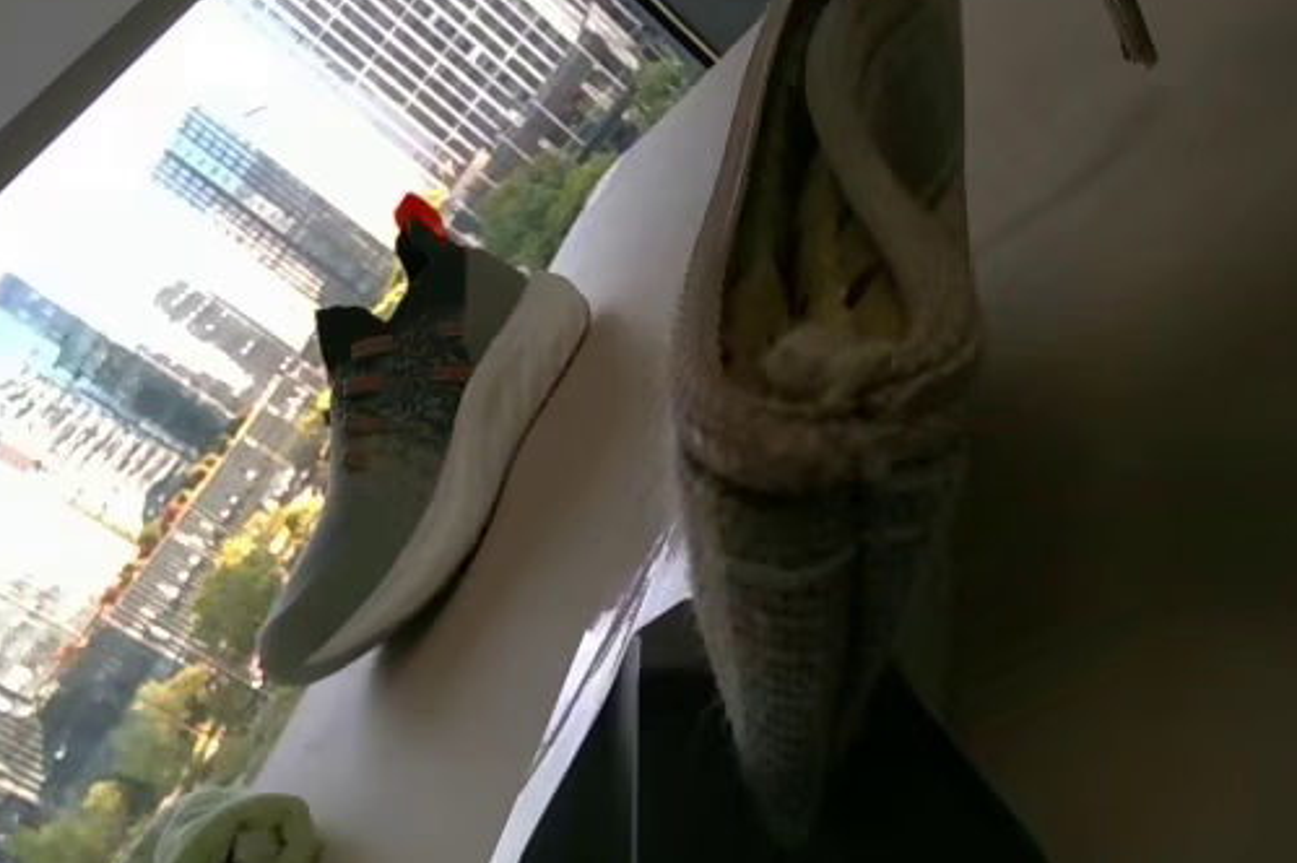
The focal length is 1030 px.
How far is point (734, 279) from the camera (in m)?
0.067
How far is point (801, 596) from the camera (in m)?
0.059
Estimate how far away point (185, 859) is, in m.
0.374
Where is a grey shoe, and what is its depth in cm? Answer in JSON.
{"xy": [443, 386], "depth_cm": 48.2}
